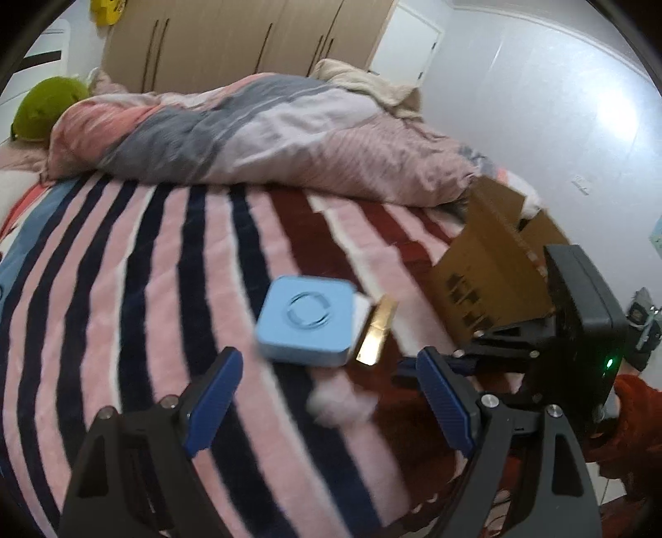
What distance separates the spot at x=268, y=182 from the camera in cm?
Roughly 41.7 cm

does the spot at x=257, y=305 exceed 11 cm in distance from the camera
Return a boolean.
True

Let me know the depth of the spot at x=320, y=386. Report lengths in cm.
Roughly 20.8 cm

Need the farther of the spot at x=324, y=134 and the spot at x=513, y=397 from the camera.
The spot at x=324, y=134

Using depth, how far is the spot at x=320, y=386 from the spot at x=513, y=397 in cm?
Roughly 15.6 cm

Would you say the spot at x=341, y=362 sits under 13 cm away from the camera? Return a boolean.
False

